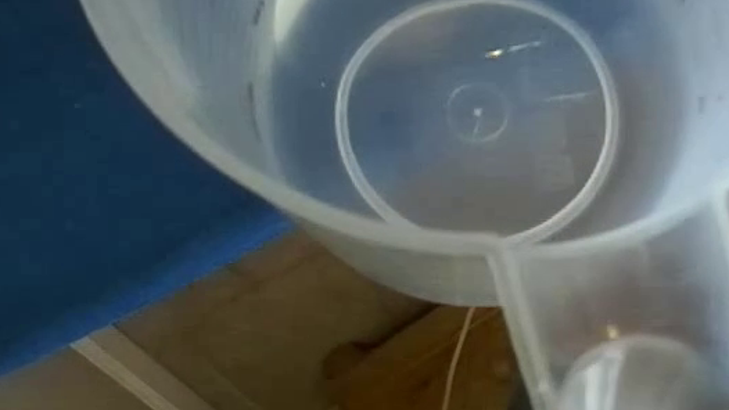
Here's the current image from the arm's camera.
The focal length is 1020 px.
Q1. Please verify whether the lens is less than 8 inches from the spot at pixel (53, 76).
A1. No

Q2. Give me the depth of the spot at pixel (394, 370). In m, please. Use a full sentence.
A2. The range from the camera to the spot at pixel (394, 370) is 1.823 metres.

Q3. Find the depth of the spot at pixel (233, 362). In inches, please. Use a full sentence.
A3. The range from the camera to the spot at pixel (233, 362) is 71.6 inches.

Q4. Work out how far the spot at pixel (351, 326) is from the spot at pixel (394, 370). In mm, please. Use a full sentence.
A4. The real-world distance between the spot at pixel (351, 326) and the spot at pixel (394, 370) is approximately 113 millimetres.

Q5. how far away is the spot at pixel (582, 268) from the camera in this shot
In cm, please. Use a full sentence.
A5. From the lens, the spot at pixel (582, 268) is about 14.7 centimetres away.

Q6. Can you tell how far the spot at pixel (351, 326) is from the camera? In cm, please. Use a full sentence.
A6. The spot at pixel (351, 326) appears at a camera distance of 181.7 centimetres.

